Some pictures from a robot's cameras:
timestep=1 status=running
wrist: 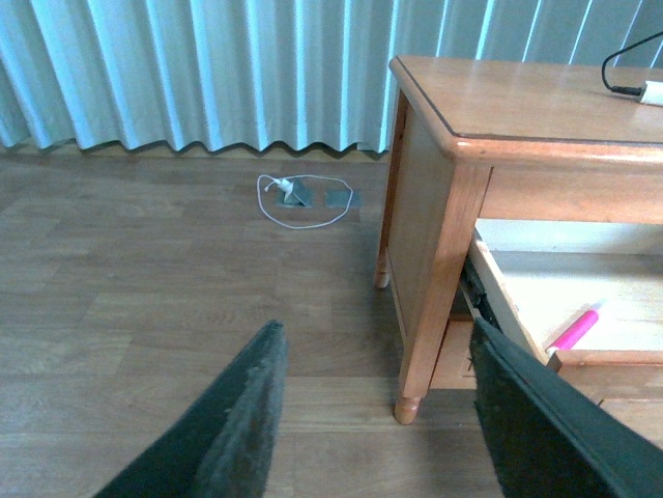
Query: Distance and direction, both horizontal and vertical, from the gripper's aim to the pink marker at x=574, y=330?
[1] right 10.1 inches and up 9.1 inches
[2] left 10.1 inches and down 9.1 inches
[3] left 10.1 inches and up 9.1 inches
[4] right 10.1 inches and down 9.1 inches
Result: 4
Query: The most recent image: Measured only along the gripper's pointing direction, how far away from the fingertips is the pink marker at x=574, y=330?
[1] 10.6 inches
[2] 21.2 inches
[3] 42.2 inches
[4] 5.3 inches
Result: 1
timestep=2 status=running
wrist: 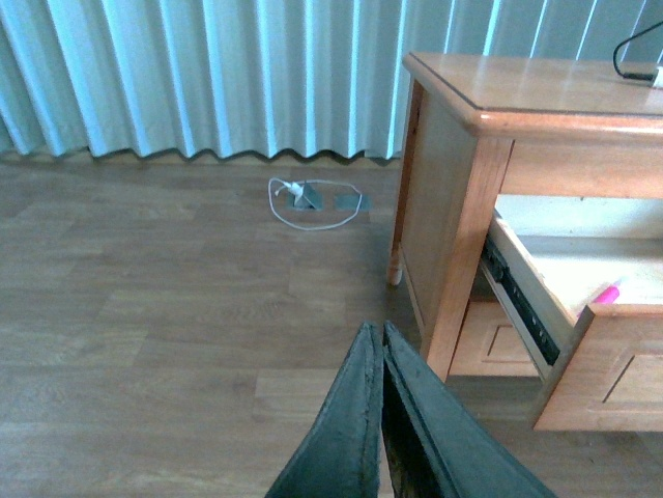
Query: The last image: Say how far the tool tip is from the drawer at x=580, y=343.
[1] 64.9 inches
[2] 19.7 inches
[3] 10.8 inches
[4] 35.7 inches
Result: 3
